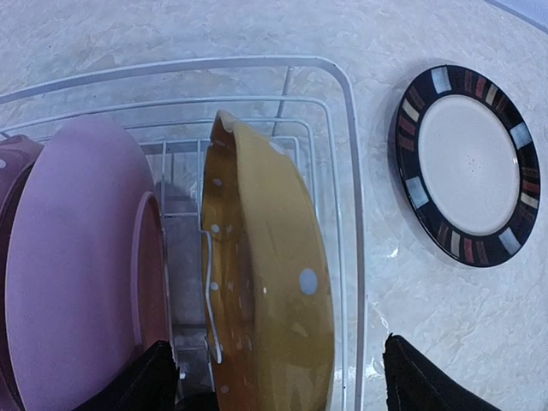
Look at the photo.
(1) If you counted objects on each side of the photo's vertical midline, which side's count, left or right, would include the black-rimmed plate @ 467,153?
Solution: right
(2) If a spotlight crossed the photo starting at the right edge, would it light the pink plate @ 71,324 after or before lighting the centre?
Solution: after
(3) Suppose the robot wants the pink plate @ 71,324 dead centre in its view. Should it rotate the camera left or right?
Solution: left
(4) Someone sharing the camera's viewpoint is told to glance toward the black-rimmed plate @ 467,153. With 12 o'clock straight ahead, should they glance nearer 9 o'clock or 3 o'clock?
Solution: 3 o'clock
